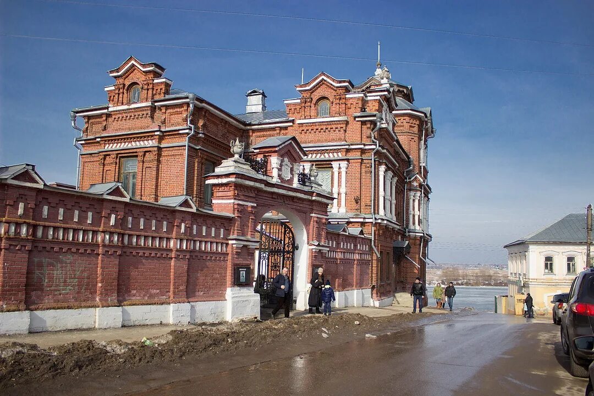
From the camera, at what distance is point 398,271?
3041cm

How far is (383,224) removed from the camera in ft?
79.3

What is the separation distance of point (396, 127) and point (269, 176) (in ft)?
61.7

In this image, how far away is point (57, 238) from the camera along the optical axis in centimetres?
969

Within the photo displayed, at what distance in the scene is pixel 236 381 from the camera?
289 inches

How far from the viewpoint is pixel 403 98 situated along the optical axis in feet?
116

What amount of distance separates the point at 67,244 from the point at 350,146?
51.4ft

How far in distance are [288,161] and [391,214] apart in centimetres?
1133

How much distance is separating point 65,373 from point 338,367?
4.06 meters

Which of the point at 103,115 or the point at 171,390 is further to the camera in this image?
the point at 103,115

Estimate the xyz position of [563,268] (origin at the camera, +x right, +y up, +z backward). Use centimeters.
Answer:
(2333, -619, -4700)

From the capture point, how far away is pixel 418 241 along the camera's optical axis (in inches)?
1244

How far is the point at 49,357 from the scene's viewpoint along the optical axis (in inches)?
284

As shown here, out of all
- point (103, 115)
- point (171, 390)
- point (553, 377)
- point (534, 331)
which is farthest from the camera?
point (103, 115)

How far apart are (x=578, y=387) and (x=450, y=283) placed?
2109 cm

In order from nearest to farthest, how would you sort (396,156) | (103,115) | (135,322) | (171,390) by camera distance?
1. (171,390)
2. (135,322)
3. (103,115)
4. (396,156)

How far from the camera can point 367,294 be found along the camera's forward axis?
23.4m

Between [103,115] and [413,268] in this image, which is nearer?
[103,115]

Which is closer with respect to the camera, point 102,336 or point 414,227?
point 102,336

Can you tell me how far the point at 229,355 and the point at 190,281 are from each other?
369 cm

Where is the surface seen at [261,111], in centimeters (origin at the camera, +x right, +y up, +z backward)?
(-197, 480, -2973)

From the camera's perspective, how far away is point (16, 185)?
29.3ft

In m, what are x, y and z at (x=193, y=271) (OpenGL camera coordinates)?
(-2.45, -1.75, -12.70)
